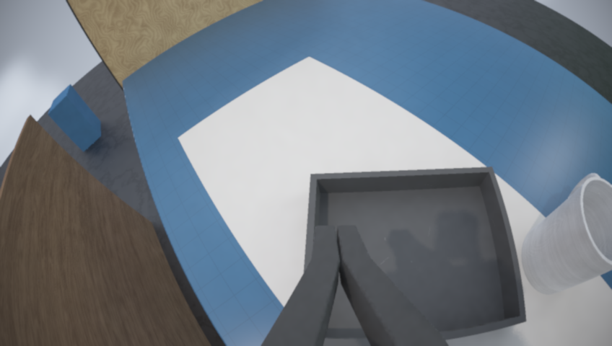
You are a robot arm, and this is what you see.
fingertip approach distance the tray near <426, 245> (m) ... 0.106
the mug near <571, 239> distance from lens (m) ... 0.127
the spot at <590, 210> or the spot at <465, 290> nearest fingertips ... spot at <465, 290>
Up or down in image to aim the fingers at the mug near <571, 239> ... down
